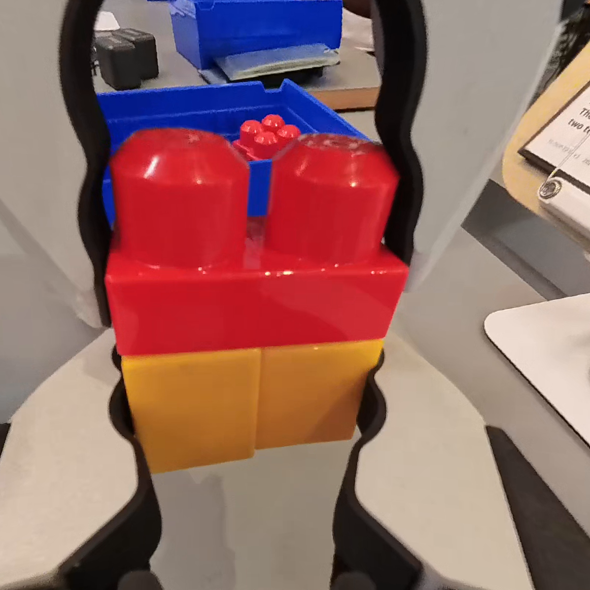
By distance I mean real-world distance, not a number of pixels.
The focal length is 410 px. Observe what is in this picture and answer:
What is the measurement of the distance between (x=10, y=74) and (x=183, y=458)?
8.7cm

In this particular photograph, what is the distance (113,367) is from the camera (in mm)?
98

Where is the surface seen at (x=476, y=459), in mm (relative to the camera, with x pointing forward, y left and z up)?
(80, -35, -34)

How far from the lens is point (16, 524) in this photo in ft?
0.185

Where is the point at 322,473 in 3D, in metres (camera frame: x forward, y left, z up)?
(0.254, -0.016, -0.120)

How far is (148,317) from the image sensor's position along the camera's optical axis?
8.1 cm

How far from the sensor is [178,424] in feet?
0.315

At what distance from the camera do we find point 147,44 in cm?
74.1

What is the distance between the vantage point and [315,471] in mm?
255

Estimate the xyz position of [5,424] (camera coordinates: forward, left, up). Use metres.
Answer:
(0.077, 0.062, -0.028)

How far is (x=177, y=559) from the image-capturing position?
20.0 centimetres

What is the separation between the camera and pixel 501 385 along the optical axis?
33.5 centimetres

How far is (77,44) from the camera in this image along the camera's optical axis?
0.070m
